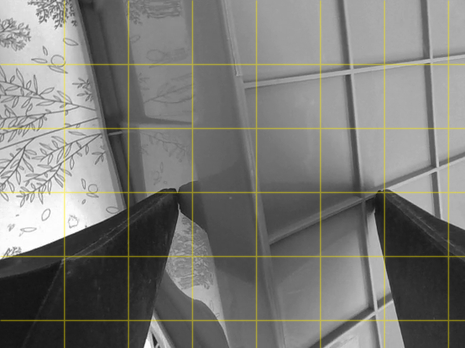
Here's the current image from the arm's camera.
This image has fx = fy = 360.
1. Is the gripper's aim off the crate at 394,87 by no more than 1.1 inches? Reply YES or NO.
NO
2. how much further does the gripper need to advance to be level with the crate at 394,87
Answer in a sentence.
In the gripper's forward direction, the gap from the tips to the crate at 394,87 measures 1.2 inches.
